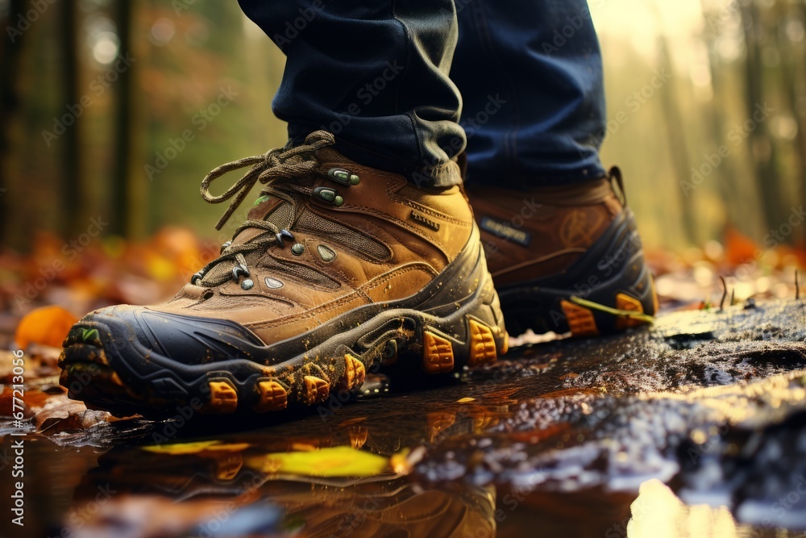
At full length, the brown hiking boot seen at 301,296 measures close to 30.0 cm.
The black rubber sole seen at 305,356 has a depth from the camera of 65.9 cm.
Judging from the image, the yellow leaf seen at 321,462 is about 7.8 cm long.
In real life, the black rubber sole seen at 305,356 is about 28.3 cm long.
